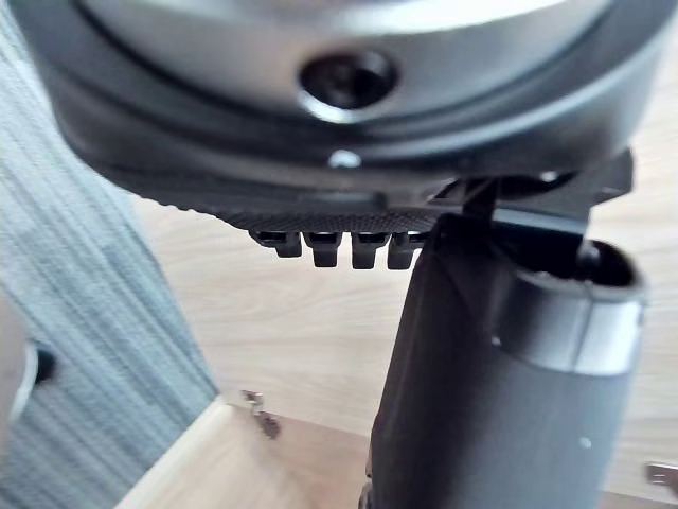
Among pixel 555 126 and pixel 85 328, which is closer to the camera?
pixel 555 126

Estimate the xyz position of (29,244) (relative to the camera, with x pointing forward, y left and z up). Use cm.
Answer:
(52.1, 54.0, 4.5)

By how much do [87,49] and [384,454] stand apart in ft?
0.274

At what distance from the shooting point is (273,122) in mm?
46

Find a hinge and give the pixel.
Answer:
(260, 416)

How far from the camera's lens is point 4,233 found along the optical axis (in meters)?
0.499

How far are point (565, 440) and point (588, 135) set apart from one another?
4.3cm

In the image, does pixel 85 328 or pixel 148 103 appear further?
pixel 85 328

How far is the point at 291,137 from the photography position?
0.154ft

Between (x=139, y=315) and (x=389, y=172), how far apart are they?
0.730 m

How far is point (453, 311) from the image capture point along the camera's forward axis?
51 millimetres

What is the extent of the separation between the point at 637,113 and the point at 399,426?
6.5 centimetres

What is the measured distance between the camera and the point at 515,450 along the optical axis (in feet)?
0.151

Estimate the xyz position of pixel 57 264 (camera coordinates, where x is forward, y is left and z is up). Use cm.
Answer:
(54.9, 51.5, 1.2)

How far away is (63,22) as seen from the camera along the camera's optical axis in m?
0.039

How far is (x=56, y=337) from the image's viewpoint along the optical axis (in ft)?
1.798

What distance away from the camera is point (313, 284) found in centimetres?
36.1

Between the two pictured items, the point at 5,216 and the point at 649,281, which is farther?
the point at 5,216
